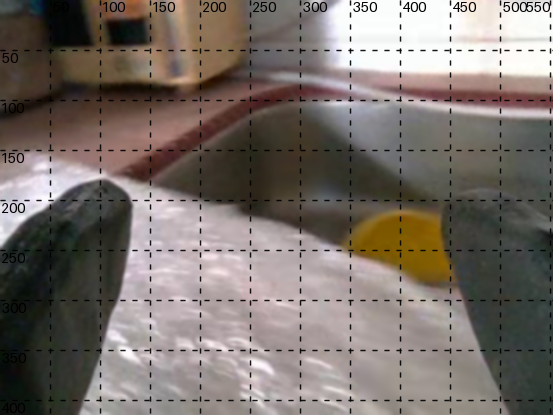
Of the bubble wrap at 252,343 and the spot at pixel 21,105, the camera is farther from the spot at pixel 21,105.
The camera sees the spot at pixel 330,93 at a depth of 22.4 inches.
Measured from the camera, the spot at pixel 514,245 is 3.1 inches away.
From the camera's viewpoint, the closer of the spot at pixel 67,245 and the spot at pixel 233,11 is the spot at pixel 67,245.
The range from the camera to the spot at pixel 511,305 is 3.2 inches.
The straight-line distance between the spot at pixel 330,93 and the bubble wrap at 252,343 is 17.4 inches.
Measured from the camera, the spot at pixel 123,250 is 3.9 inches away.
